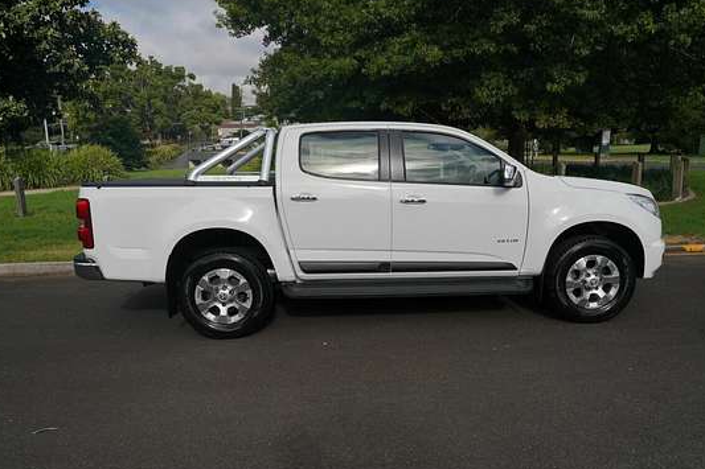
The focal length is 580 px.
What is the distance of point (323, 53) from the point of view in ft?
46.8

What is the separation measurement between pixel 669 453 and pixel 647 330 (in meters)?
2.21

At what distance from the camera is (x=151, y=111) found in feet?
177

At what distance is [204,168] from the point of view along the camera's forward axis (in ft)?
17.6

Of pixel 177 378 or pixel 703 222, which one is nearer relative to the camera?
pixel 177 378

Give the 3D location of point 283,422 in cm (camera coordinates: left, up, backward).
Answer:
(42, -114, -352)

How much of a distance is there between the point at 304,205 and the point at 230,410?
1.95 m

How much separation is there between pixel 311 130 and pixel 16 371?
3077 millimetres

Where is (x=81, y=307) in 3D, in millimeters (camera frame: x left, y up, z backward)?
(2877, -773, -6193)

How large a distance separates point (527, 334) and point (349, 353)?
62.2 inches

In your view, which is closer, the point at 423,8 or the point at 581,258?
the point at 581,258

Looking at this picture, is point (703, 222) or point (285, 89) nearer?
point (703, 222)

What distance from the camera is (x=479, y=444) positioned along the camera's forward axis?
3217mm

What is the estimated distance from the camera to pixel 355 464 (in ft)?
9.99

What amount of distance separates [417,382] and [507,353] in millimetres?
947

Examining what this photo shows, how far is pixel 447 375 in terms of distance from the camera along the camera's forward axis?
4.17 meters

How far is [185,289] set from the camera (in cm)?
502

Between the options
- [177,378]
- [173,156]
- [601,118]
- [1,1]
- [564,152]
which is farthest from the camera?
[564,152]

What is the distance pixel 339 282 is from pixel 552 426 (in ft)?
7.61

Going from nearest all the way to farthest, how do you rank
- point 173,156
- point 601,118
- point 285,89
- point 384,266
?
point 384,266
point 601,118
point 285,89
point 173,156

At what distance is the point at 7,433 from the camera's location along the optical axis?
3.44 metres

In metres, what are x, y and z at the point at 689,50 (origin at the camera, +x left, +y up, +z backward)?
(-6.79, 3.70, -11.71)

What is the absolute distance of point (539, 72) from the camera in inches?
458
